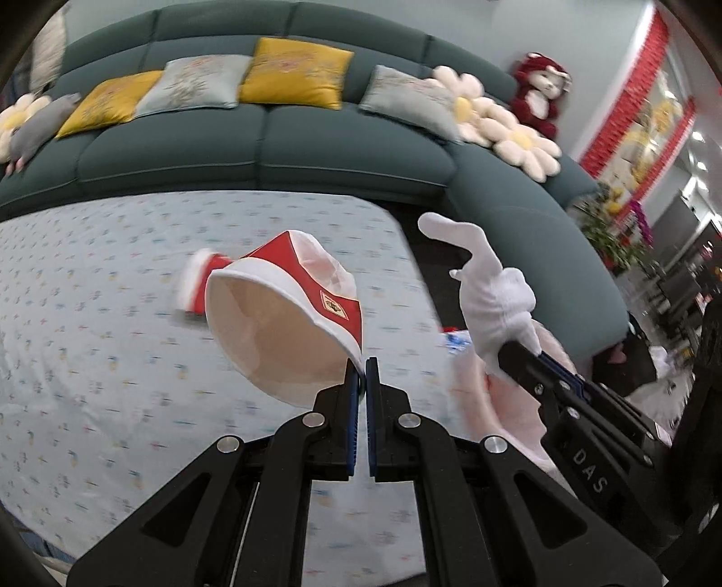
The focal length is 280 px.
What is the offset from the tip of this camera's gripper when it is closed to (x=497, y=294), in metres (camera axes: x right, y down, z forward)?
(0.072, -0.034, 0.004)

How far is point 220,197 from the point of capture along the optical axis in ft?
1.34

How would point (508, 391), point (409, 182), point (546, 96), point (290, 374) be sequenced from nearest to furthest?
point (290, 374)
point (508, 391)
point (409, 182)
point (546, 96)

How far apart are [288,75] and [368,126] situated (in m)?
0.38

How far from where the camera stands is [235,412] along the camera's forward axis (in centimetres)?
23.6

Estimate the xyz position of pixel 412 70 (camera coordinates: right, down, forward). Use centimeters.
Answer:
(25.5, -112.6, 105.6)

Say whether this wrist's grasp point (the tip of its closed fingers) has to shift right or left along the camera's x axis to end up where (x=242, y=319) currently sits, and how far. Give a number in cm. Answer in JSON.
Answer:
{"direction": "left", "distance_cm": 6.1}

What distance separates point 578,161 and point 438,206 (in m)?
1.24

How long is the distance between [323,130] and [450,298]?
754 millimetres

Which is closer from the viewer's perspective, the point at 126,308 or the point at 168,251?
the point at 126,308

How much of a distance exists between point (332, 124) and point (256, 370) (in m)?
0.89

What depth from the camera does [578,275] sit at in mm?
699

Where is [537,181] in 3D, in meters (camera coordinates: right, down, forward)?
(0.888, -0.569, 1.125)

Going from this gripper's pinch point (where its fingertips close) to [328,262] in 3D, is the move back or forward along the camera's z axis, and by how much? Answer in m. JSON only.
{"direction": "forward", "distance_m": 0.022}

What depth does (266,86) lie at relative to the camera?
0.77 m

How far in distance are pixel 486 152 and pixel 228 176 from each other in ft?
3.59

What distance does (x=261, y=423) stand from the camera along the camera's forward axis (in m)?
0.24

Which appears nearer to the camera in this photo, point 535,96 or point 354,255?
point 354,255

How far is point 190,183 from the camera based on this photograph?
27.06 inches

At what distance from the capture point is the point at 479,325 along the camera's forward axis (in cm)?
13.8

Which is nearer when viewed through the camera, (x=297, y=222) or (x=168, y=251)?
(x=168, y=251)

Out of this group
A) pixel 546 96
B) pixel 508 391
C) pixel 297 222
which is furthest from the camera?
pixel 546 96

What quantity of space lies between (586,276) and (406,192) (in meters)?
0.72

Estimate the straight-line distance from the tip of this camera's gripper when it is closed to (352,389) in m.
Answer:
0.03

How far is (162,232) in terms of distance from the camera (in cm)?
33.4

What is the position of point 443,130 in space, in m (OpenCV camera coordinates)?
(0.319, -0.639, 0.926)

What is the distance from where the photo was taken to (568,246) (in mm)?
783
